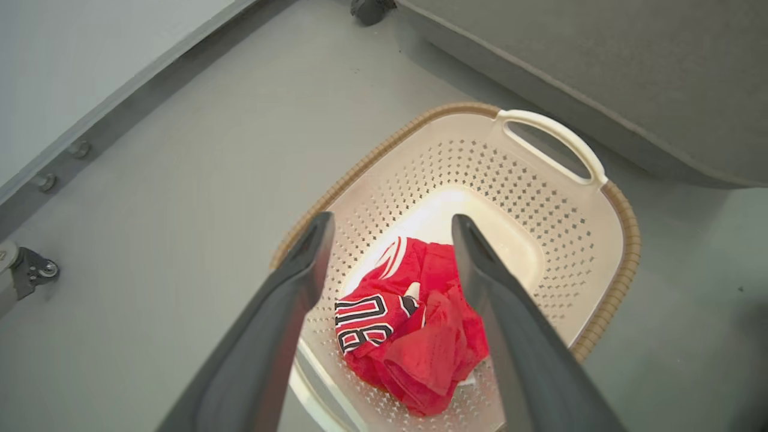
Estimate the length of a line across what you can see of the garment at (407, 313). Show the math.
Real span ≈ 14.3 cm
Opposite edges: (366, 274), (469, 372)
Span in pixels = √((469 − 366)² + (372 − 274)²) = 142 px
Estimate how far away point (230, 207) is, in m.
0.479
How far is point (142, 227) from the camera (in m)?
0.488
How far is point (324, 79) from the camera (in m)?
0.532
